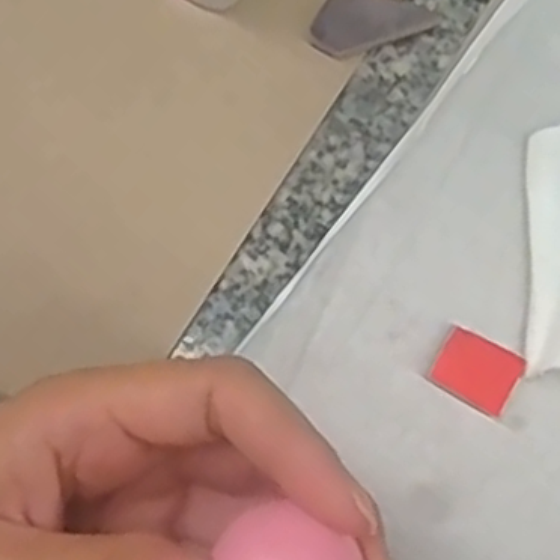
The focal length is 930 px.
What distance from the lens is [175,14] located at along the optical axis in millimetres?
478

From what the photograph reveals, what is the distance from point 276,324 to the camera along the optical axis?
0.258 m

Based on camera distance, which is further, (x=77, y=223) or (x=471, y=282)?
(x=77, y=223)

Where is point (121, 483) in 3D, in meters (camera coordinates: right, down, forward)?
(-0.034, 0.044, 0.201)

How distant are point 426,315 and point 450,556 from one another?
0.065m

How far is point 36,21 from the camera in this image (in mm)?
450

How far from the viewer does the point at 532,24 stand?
276 mm

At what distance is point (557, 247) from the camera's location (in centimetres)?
26.5

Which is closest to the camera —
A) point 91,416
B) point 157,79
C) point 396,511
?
point 91,416

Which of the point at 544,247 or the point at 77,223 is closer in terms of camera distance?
the point at 544,247

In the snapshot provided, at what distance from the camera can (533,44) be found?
0.902 ft

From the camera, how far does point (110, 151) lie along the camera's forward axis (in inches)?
20.09

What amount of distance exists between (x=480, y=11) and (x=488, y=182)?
54 millimetres

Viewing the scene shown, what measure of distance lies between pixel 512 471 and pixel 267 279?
0.086 m

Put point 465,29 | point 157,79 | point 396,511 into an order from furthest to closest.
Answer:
point 157,79 → point 465,29 → point 396,511

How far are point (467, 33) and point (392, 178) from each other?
52mm

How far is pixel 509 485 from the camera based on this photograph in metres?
0.256

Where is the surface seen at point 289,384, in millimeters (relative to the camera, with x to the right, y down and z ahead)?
(3, 29, 258)

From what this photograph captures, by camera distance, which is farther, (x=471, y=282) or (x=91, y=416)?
(x=471, y=282)

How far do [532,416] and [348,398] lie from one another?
5.1 centimetres

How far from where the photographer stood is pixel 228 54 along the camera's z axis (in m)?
0.501

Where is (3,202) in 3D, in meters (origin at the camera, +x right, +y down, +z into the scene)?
(-0.151, -0.042, 0.503)
